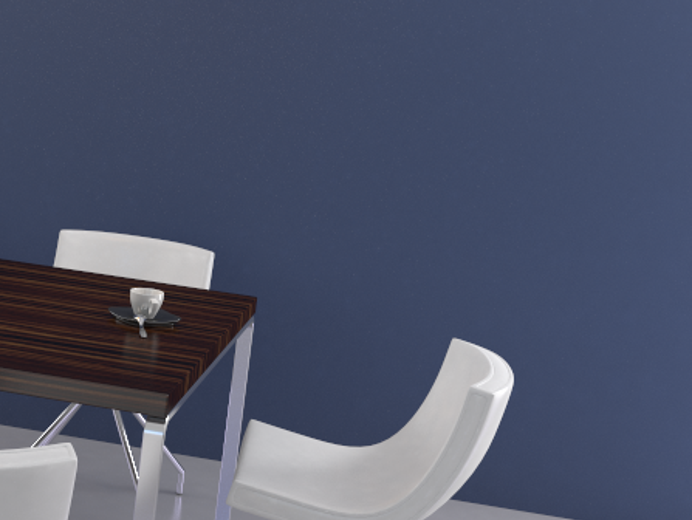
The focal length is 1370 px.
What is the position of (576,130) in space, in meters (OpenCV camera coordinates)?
(0.77, -0.43, 4.60)

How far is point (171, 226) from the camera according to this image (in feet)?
15.7

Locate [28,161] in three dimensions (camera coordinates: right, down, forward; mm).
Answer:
(-1121, -346, 4788)

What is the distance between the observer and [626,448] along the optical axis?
187 inches

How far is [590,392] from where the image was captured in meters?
4.72

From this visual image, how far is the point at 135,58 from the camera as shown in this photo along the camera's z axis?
15.4 feet

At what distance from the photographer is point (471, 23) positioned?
458 centimetres

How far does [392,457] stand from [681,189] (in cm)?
167

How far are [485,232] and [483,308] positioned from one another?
26 cm

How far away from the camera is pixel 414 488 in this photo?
120 inches

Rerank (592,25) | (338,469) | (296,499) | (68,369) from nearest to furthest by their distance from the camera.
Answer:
(68,369) → (296,499) → (338,469) → (592,25)

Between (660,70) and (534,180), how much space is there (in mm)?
546

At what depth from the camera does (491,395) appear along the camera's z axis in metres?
3.02

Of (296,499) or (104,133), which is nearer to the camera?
(296,499)

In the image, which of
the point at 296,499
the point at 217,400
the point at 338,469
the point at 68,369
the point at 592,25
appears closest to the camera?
the point at 68,369

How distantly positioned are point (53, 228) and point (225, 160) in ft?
2.18

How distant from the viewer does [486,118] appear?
15.2 feet

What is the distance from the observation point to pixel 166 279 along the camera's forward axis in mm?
4380

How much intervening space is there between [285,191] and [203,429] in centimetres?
89

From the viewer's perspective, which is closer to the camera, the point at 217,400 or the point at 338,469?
the point at 338,469

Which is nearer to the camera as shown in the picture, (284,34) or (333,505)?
(333,505)

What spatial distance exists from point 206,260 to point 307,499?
135cm

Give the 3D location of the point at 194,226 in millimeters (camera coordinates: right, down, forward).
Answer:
(-529, -116, 4766)
